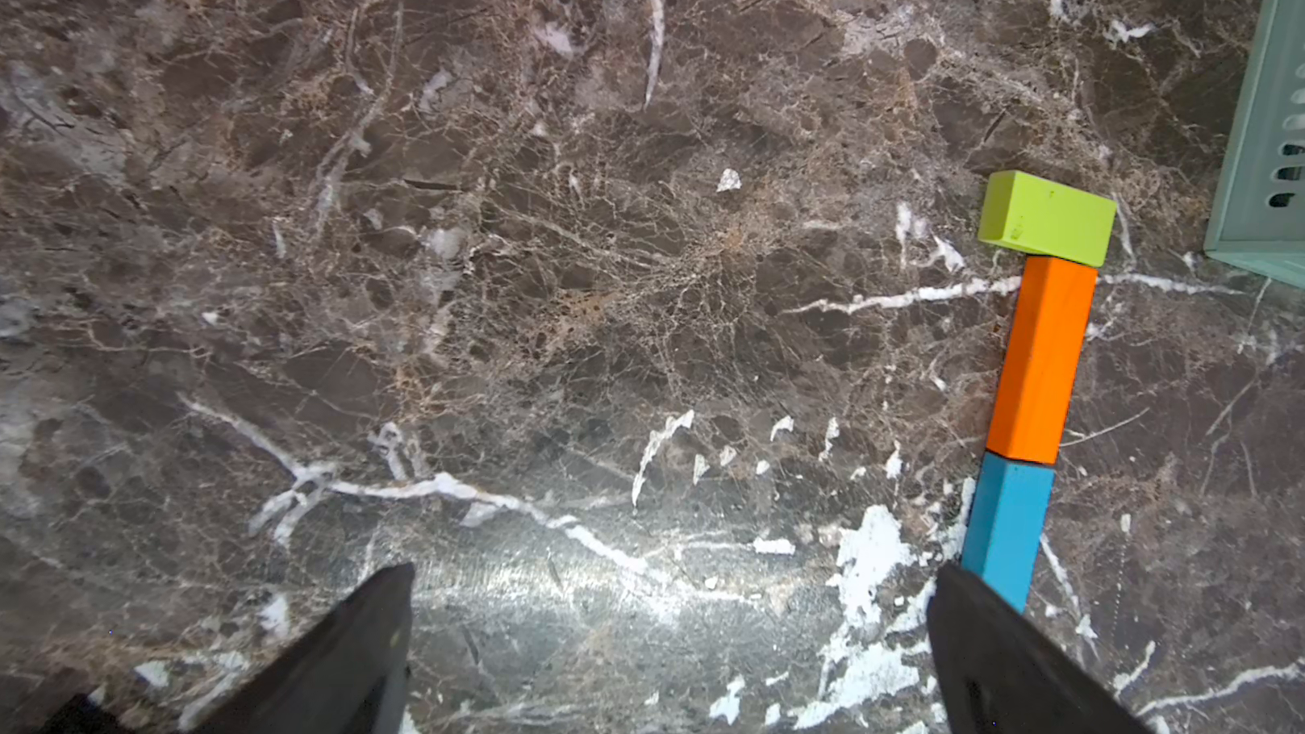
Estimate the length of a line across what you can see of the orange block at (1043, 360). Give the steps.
Actual size ≈ 3.3 cm
Edges: (1007, 352), (1076, 368)
Apparent size = √((1076 - 1007)² + (368 - 352)²) = 71 px
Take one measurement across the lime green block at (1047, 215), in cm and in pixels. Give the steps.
Actual size ≈ 3.1 cm
Edges: (1038, 254), (1056, 183)
Apparent size = √((1056 - 1038)² + (254 - 183)²) = 73 px
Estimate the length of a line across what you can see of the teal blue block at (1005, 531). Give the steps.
Actual size ≈ 3.4 cm
Edges: (968, 523), (1039, 540)
Apparent size = √((1039 - 968)² + (540 - 523)²) = 73 px
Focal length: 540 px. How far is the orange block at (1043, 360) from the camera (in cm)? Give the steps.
Depth = focal length · actual size / apparent size = 540 · 3.3 / 71 = 25.1 cm
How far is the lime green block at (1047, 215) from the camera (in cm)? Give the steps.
Depth = focal length · actual size / apparent size = 540 · 3.1 / 73 = 22.9 cm
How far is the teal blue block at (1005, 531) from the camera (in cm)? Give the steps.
Depth = focal length · actual size / apparent size = 540 · 3.4 / 73 = 25.2 cm
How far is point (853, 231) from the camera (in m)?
0.238
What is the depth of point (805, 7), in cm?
22.3
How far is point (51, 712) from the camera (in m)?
0.179
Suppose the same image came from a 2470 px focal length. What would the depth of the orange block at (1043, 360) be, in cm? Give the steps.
Depth = focal length · actual size / apparent size = 2470 · 3.3 / 71 = 114.8 cm
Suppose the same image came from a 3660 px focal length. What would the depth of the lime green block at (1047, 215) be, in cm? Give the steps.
Depth = focal length · actual size / apparent size = 3660 · 3.1 / 73 = 155.4 cm
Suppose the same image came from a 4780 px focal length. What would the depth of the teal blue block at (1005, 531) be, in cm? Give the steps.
Depth = focal length · actual size / apparent size = 4780 · 3.4 / 73 = 222.6 cm
